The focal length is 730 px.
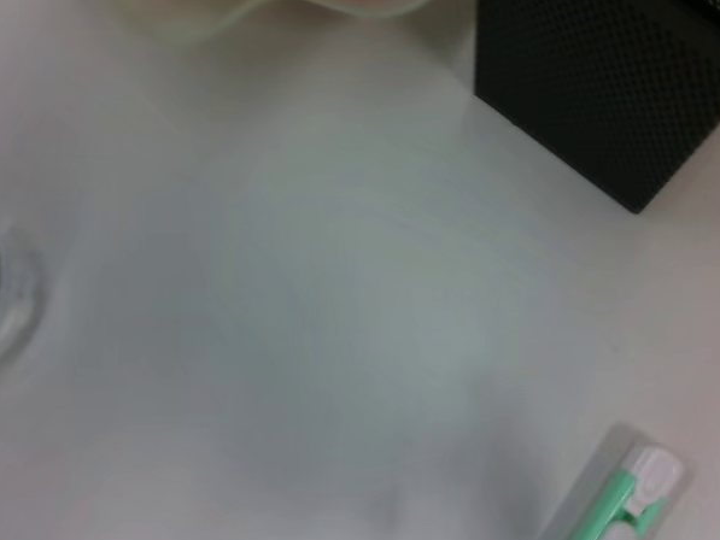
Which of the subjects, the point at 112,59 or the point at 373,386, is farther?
the point at 112,59

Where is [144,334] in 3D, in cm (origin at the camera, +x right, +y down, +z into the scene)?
(-7.5, 2.2, 25.7)

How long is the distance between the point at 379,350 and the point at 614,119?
103 millimetres

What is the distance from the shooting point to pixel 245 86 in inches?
10.64

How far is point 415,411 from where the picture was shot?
23.8cm

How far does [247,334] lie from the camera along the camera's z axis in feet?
0.824

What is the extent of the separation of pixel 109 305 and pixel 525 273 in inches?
5.71

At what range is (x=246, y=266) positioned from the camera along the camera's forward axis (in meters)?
0.256

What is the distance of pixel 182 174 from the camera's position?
0.875 ft

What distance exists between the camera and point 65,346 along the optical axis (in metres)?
0.260

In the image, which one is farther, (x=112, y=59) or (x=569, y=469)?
(x=112, y=59)

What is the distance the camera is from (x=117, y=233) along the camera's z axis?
0.266m

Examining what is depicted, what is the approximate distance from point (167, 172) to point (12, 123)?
6.6cm

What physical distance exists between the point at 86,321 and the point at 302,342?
78mm

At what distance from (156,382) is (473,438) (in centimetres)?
10.9

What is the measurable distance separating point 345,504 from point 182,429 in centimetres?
6.0

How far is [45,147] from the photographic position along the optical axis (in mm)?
277

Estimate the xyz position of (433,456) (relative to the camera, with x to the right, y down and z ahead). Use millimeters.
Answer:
(24, 60, 234)

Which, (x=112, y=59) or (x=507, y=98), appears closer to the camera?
(x=507, y=98)

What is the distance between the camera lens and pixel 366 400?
24.1 cm

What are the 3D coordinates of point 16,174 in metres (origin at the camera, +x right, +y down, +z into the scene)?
(-0.128, -0.036, 0.277)
